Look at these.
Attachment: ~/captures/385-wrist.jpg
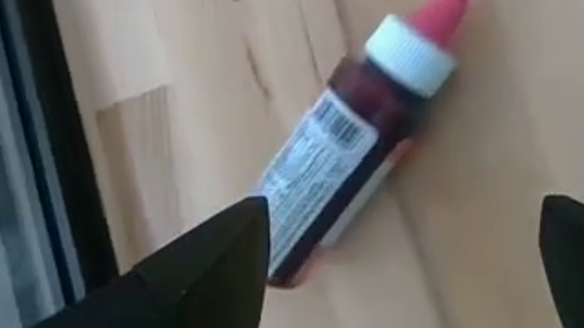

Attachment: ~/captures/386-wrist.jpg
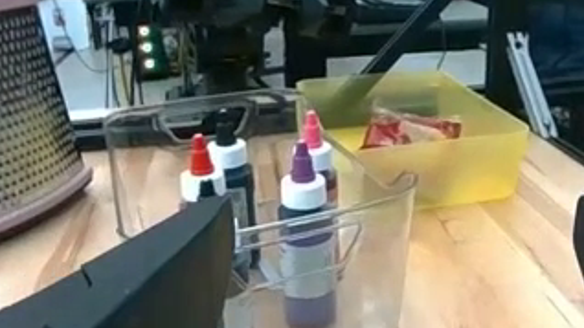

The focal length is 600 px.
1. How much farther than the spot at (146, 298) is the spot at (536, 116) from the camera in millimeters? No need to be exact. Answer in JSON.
{"answer_mm": 607}
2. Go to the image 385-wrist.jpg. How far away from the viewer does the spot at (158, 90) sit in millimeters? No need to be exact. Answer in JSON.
{"answer_mm": 252}
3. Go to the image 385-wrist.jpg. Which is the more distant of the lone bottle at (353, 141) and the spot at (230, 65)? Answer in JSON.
{"answer": "spot at (230, 65)"}
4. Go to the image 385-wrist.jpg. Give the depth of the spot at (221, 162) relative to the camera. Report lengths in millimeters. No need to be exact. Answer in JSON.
{"answer_mm": 242}
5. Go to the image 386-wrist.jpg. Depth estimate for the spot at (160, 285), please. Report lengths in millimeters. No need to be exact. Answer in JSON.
{"answer_mm": 79}
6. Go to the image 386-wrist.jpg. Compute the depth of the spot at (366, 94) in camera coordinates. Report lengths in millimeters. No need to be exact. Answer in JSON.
{"answer_mm": 725}
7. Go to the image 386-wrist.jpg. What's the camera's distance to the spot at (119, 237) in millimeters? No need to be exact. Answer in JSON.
{"answer_mm": 527}
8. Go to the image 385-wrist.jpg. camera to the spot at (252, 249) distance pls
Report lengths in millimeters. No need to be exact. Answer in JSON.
{"answer_mm": 94}
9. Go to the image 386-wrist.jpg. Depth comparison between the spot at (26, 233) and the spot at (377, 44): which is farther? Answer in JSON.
{"answer": "spot at (377, 44)"}
